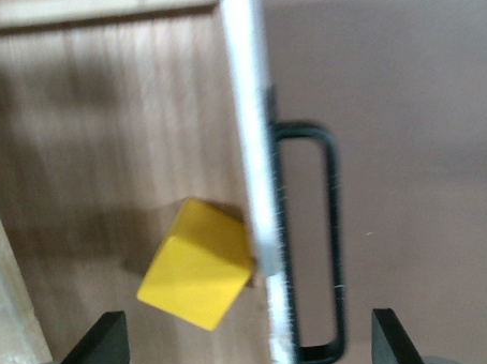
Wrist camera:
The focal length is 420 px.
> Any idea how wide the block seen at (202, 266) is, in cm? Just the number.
4.8
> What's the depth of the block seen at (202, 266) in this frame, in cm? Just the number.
21.6
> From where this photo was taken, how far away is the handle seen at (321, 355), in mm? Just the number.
272
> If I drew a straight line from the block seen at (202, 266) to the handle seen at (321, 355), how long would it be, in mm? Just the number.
114
